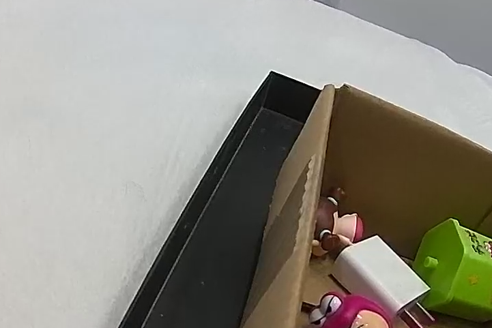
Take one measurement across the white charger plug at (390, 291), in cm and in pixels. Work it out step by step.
Actual size ≈ 6.6 cm
Opposite edges: (345, 248), (426, 325)
Apparent size = √((426 - 345)² + (325 - 248)²) = 112 px
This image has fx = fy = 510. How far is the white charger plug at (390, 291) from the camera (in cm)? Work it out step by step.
Depth = focal length · actual size / apparent size = 510 · 6.6 / 112 = 30.1 cm
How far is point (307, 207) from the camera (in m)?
0.193
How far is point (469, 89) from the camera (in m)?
0.609
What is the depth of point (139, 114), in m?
0.364
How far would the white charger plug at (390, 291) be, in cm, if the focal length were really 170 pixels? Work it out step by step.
Depth = focal length · actual size / apparent size = 170 · 6.6 / 112 = 10.0 cm
